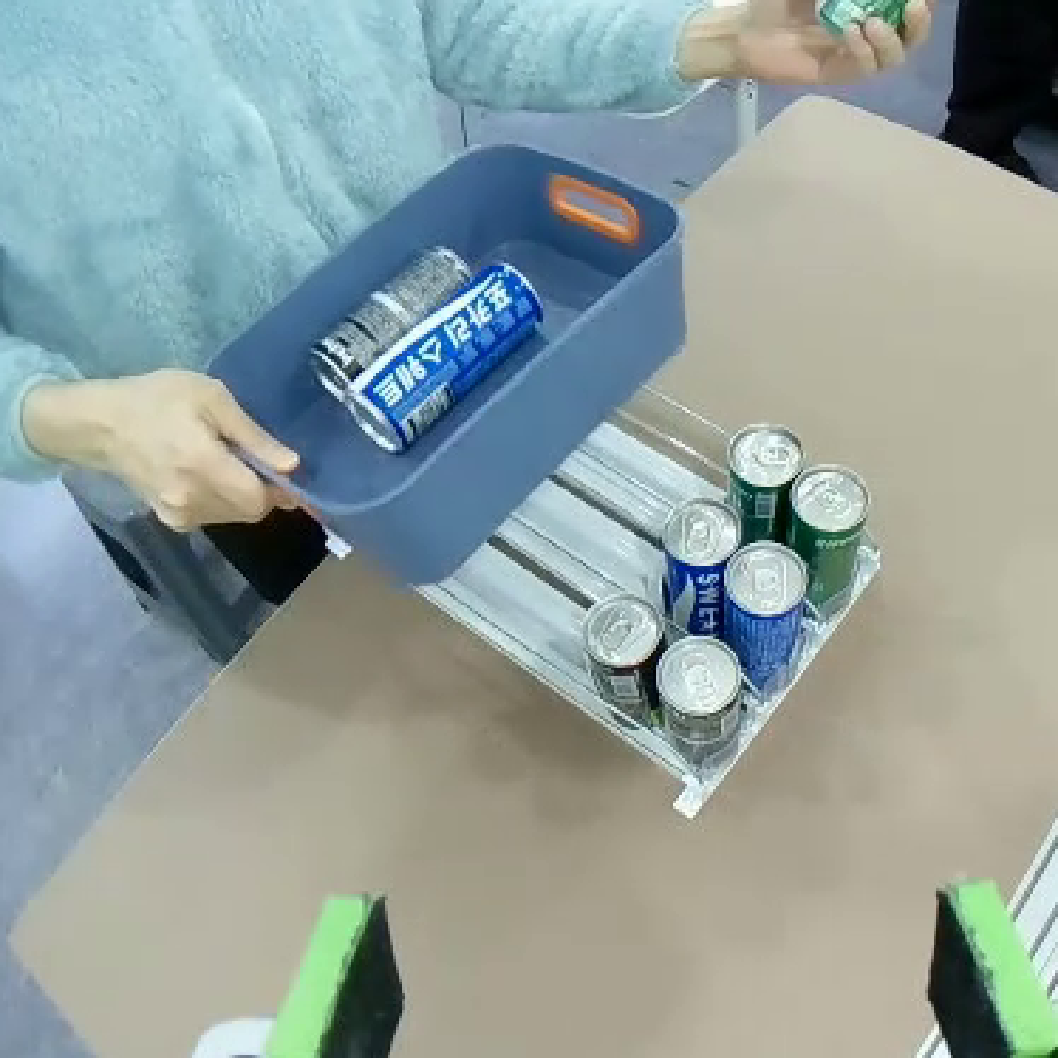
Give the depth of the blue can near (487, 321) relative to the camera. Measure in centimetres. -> Around 62.7 cm
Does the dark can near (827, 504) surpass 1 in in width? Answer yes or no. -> Yes
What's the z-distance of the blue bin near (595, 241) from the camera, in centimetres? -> Around 69.0 cm
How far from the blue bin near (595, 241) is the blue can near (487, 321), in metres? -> Around 0.116 m
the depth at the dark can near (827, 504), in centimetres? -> Around 65.2 cm
